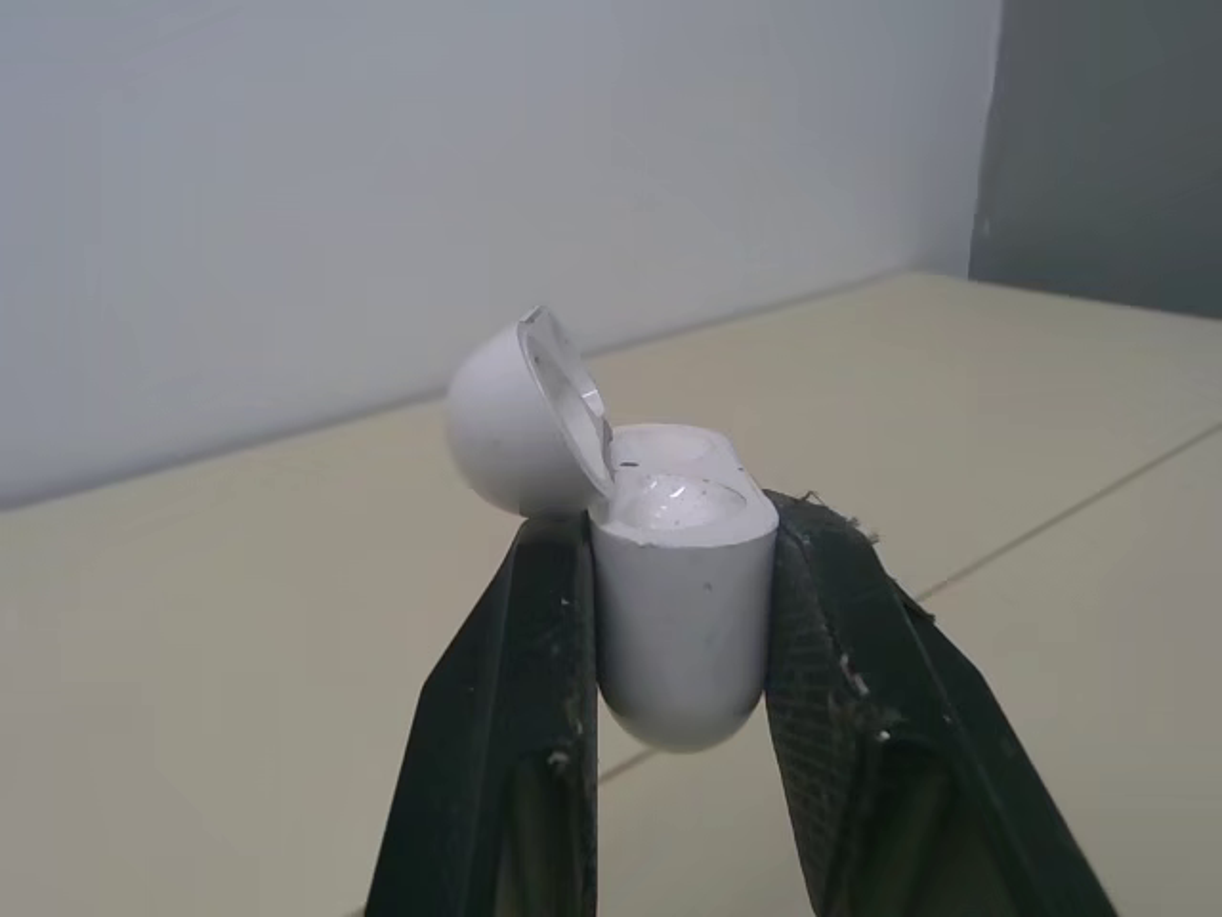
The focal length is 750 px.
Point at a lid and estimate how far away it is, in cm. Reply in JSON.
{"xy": [527, 430], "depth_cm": 7.9}
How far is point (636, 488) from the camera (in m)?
0.084
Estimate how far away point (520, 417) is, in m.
0.078
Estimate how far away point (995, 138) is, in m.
0.818
